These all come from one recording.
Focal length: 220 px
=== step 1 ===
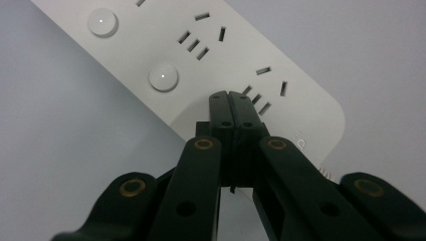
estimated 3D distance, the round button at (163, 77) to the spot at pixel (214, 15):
0.042 m
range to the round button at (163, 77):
0.108 m
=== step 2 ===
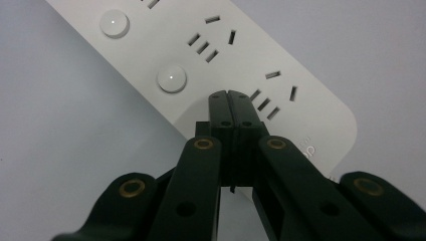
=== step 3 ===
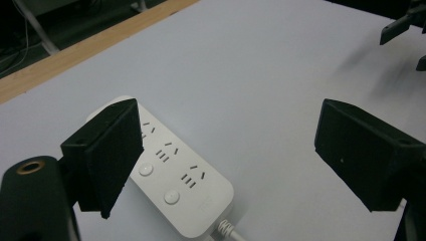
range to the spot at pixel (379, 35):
0.442 m
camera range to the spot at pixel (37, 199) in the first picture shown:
0.135 m
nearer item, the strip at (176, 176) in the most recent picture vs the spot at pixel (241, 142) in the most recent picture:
The strip at (176, 176) in the most recent picture
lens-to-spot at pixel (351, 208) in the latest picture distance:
0.232 m
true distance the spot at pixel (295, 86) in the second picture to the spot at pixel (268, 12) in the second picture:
0.066 m
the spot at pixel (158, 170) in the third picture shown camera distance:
0.230 m
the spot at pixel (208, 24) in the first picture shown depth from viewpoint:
0.112 m
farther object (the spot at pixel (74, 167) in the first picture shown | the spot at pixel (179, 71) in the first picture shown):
The spot at pixel (74, 167) in the first picture shown
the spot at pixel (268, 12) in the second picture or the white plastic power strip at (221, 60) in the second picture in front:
The white plastic power strip at (221, 60) in the second picture
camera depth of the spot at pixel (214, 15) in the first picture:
0.112 m
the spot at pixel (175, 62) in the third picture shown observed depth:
0.394 m
